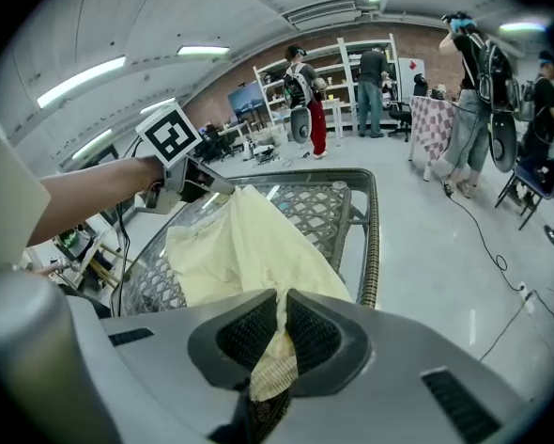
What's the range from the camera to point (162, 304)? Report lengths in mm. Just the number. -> 234
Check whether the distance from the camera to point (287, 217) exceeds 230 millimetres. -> Yes.
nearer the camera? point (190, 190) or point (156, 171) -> point (156, 171)
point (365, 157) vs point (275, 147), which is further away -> point (275, 147)
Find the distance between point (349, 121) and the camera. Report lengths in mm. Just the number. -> 2502
